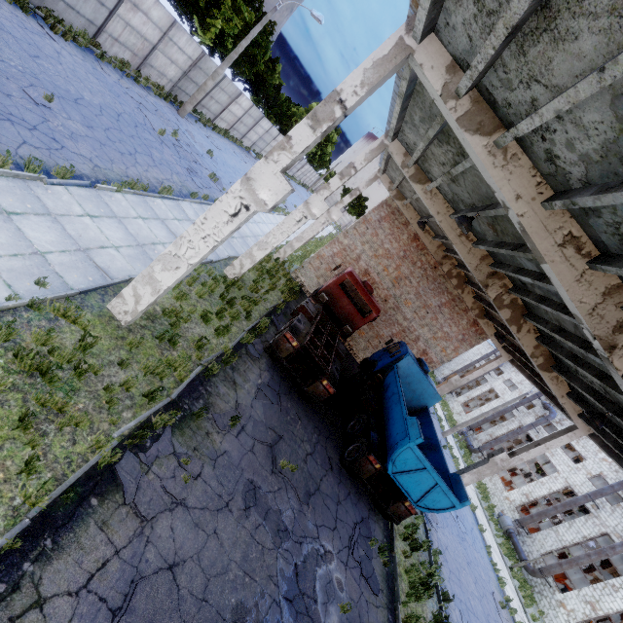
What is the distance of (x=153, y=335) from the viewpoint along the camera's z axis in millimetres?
7633

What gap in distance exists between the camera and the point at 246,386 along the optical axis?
9.48m

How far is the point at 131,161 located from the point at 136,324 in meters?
7.91

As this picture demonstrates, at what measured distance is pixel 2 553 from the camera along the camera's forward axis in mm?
3717

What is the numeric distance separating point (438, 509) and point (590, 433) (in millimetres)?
7055

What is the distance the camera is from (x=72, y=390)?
5.40 meters

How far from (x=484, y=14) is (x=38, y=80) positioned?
1297 centimetres

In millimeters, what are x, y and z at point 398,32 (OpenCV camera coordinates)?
(1348, -4316, 4820)

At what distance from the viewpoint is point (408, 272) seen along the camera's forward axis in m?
19.0

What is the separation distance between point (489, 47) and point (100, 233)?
29.3 feet

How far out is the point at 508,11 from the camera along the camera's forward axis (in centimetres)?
304

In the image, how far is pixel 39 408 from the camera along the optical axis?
4.86 metres

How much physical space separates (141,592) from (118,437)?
232 centimetres

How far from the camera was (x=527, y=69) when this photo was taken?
3.78m

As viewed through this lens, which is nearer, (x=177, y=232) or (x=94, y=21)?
(x=177, y=232)

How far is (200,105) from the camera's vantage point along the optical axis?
23.8 meters

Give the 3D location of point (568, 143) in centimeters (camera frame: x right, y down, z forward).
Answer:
(335, -219, 405)

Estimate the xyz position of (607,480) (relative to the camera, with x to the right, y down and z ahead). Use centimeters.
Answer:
(2505, 1427, 2633)

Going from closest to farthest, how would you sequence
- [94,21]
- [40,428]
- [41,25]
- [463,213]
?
1. [40,428]
2. [463,213]
3. [41,25]
4. [94,21]

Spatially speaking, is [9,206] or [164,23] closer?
[9,206]

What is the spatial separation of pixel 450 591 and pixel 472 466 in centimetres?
493

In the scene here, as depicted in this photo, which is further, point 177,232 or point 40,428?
point 177,232

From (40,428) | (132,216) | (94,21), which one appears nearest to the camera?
(40,428)
